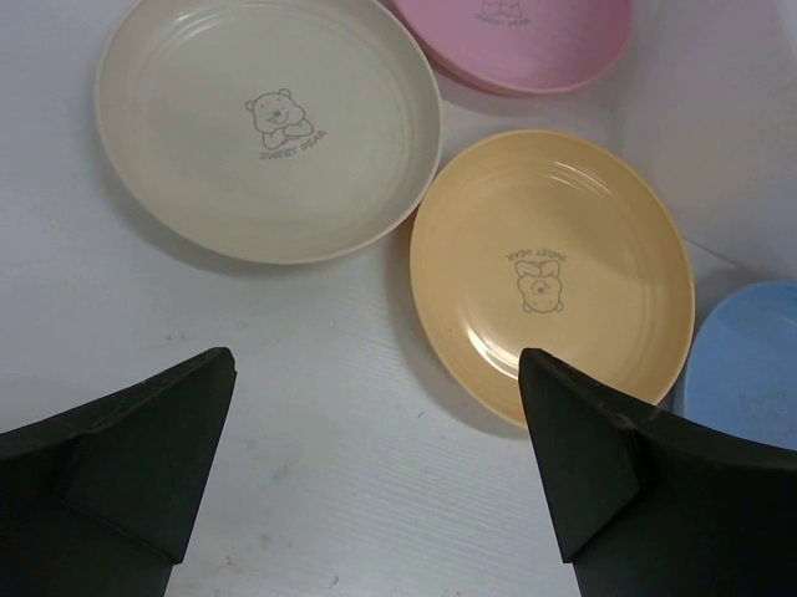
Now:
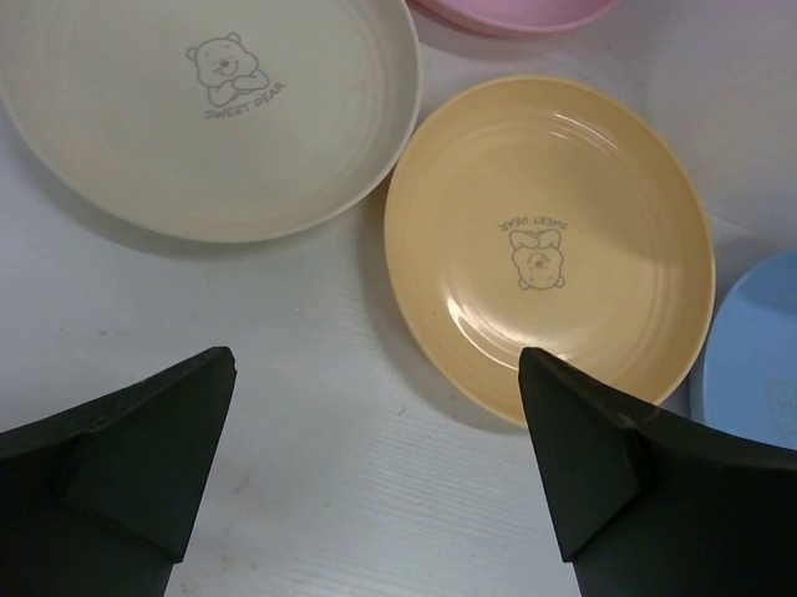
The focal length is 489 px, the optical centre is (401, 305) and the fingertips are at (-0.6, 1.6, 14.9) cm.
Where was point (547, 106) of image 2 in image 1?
[549, 155]
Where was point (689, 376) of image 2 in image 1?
[673, 389]
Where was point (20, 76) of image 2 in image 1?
[113, 122]
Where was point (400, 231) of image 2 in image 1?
[423, 260]
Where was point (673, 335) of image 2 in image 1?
[658, 353]
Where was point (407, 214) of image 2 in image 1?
[429, 245]
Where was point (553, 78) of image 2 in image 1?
[555, 132]
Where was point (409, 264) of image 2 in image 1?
[429, 287]
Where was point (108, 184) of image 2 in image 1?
[176, 211]
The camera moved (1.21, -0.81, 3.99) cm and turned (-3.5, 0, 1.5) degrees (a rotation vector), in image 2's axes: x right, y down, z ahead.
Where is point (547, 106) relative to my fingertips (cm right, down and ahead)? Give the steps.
Same point in image 1: (549, 155)
Lens distortion: small
Corrected for the turn = (549, 155) rotated by (3.5, 0, -1.5) degrees = (548, 118)
Parallax in y = 118 - 106 = 12 px
Pixels from centre = 118 - 305 = -187 px
Depth = (focal length * move down - pixels from centre * move ahead) / parallax = (489 * (-0.81) - (-187) * 3.99) / 12 = (-396.09 - (-746.13)) / 12 = 350.04 / 12 = 29.2 cm
Right of the camera = (x - centre x) * depth / focal length = (547 - 401) * 29.2 / 489 = 8.7 cm
Down from the camera = (y - centre y) * depth / focal length = (106 - 305) * 29.2 / 489 = -11.9 cm
Offset = (right, down, depth) - fingertips = (8.7, -11.9, 29.2) - (-0.6, 1.6, 14.9) = (9.3, -13.5, 14.3) cm
Is that point where the fingertips would close? no
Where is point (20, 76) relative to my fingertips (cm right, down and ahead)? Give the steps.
Same point in image 1: (113, 122)
Lens distortion: small
Corrected for the turn = (113, 122) rotated by (3.5, 0, -1.5) degrees = (101, 95)
Parallax in x = 101 - 20 = 81 px
Pixels from centre = 101 - 401 = -300 px
Depth = (focal length * move right - pixels from centre * move ahead) / parallax = (489 * 1.21 - (-300) * 3.99) / 81 = (591.69 - (-1197)) / 81 = 1788.69 / 81 = 22.1 cm
Right of the camera: about -17.5 cm
Down from the camera: about -10.5 cm
Offset = (right, down, depth) - fingertips = (-17.5, -10.5, 22.1) - (-0.6, 1.6, 14.9) = (-16.9, -12.1, 7.2) cm
Is that point where the fingertips would close? no
